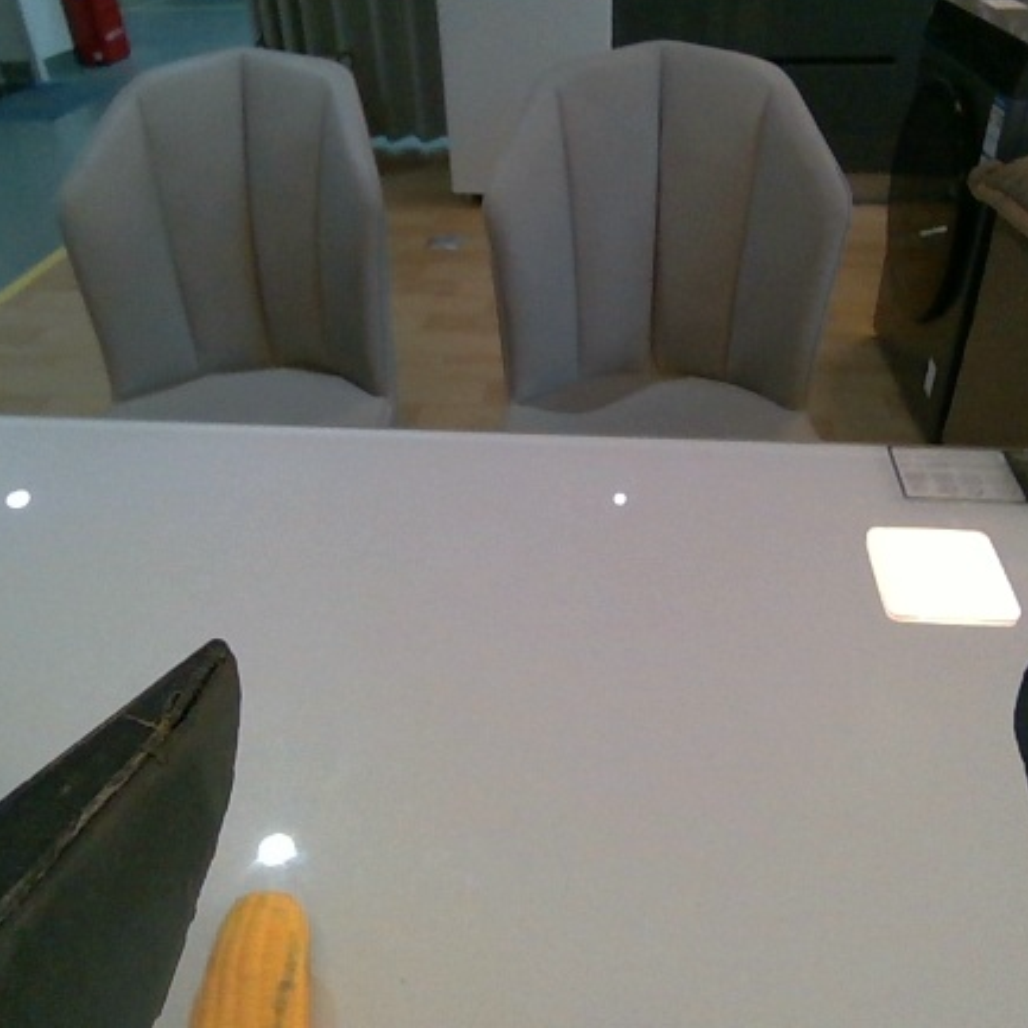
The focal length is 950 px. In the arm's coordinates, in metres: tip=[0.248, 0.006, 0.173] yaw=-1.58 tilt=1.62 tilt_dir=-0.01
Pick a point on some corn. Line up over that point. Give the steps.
Corn: at (257, 965)
Spot straight below the gripper: below the image
Gap right in the image ≈ -0.135 m
Gap up in the image ≈ 0.165 m
Image right, in the arm's axes = (cos(yaw), sin(yaw)) = (cos(-1.58), sin(-1.58)) = (-0.009, -1.000)
Image up, in the arm's axes = (-sin(yaw), cos(yaw)) = (1.000, -0.009)
Move = gap right * image right + gap up * image up = -0.135 * (-0.009, -1.000) + 0.165 * (1.000, -0.009) = (0.166, 0.134) m
Goal = tip + move = (0.248, 0.006) + (0.166, 0.134) = (0.414, 0.140) m
Length of the move = sqrt(0.166^2 + 0.134^2) = 0.213 m
Lined up to begin with (within 0.02 m)? 0.213 >= 0.02, so no
